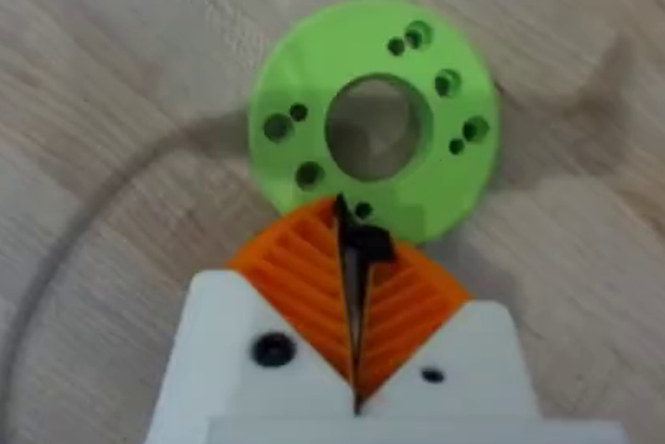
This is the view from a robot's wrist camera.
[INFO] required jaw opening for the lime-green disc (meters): 0.09
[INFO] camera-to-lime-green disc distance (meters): 0.21
